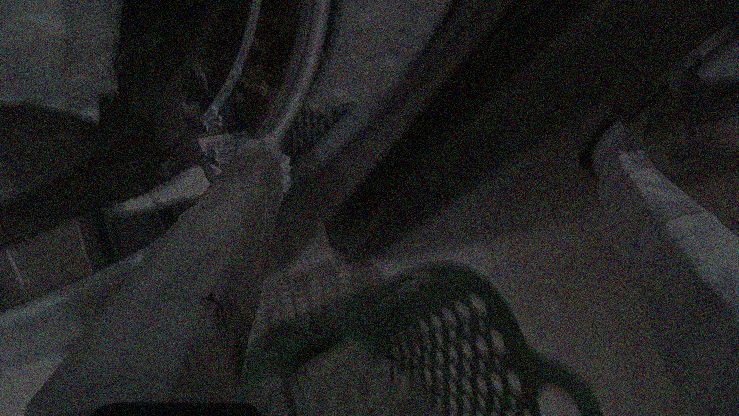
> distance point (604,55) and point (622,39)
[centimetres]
about 1.6cm
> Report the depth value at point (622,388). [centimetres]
about 89.0cm
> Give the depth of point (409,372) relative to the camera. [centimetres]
about 60.4cm
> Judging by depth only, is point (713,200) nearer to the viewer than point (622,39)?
no
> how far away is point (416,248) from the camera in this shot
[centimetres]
about 78.1cm
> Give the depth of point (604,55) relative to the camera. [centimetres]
about 29.2cm
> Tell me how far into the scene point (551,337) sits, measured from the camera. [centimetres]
about 88.3cm
